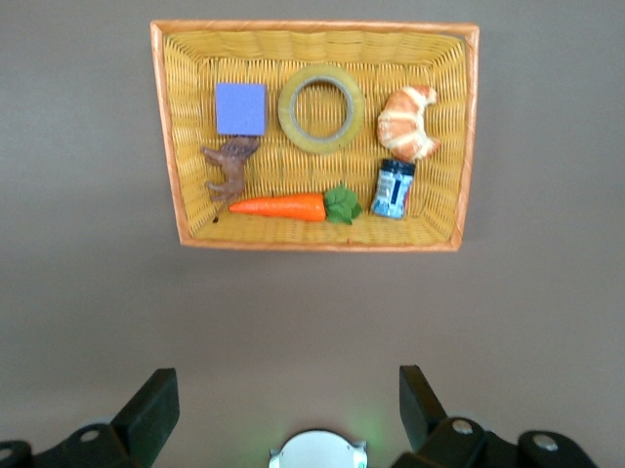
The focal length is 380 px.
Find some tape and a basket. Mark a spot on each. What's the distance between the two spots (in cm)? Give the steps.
Tape: pixel (315, 73), depth ≈ 48.8 cm
Basket: pixel (198, 54), depth ≈ 49.0 cm
Difference across the image ≈ 15.5 cm
Depth difference = 49.0 − 48.8 = 0.2 cm
Distance = √(difference across the image² + depth difference²) = √(15.5² + 0.2²) = 15.5 cm
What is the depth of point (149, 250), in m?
0.597
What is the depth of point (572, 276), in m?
0.606
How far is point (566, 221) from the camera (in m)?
0.579
